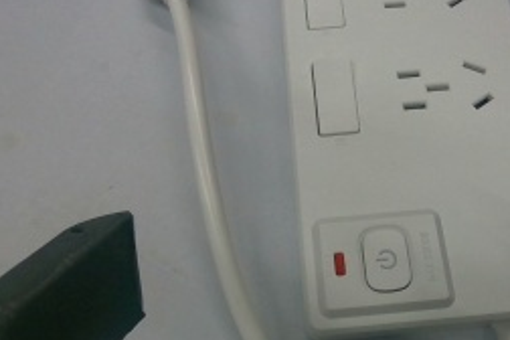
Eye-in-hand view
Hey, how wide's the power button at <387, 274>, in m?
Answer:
about 0.012 m
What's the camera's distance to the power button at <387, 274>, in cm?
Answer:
about 12.6 cm
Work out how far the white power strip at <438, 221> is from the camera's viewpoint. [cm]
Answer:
about 13.3 cm
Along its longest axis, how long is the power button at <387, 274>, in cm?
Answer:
about 1.8 cm
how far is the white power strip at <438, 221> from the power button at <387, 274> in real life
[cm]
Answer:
about 2.3 cm
